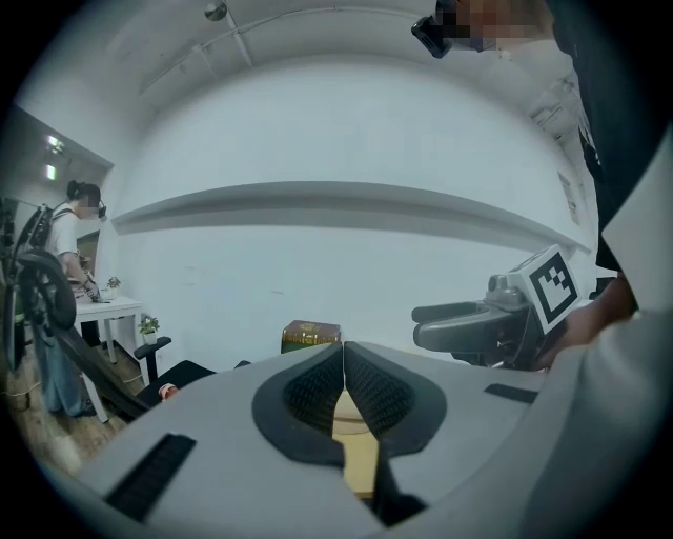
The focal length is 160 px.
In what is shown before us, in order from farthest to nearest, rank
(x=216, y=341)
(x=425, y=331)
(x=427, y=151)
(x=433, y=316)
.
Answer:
(x=216, y=341), (x=427, y=151), (x=433, y=316), (x=425, y=331)

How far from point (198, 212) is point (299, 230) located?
719mm

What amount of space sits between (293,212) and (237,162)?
0.414m

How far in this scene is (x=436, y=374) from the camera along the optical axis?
0.061 m

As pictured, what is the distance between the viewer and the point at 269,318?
738 millimetres

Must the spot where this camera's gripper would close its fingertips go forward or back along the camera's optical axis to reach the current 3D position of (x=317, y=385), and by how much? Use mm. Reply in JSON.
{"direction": "back", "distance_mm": 33}

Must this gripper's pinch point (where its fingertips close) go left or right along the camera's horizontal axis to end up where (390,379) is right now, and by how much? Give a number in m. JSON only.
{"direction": "right", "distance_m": 0.017}

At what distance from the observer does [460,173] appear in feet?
2.029

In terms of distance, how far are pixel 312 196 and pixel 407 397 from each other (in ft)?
2.778

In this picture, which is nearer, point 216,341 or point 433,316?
point 433,316

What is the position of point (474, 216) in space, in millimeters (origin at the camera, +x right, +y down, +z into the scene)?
(831, -318, 770)

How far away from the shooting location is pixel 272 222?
2.552 feet

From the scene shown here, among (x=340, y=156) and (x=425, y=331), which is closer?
(x=425, y=331)

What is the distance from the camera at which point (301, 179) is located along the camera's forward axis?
634 mm

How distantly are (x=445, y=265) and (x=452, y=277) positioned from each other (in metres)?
0.078

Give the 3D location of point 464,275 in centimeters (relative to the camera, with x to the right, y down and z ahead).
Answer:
(69.8, 3.9, 74.9)

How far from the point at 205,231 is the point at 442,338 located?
1.143m

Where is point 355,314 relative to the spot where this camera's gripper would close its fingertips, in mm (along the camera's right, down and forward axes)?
(75, 166, 628)

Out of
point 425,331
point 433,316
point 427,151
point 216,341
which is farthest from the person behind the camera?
point 216,341

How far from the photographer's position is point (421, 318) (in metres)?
0.228

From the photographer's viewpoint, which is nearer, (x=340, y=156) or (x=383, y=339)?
(x=340, y=156)

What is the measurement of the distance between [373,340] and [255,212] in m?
0.913

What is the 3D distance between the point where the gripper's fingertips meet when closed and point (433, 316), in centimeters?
18.0

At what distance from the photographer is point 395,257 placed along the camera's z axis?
2.489 ft

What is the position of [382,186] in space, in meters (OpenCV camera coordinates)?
(0.192, -0.358, 0.641)

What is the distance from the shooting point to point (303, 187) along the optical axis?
68.8cm

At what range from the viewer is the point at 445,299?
740 millimetres
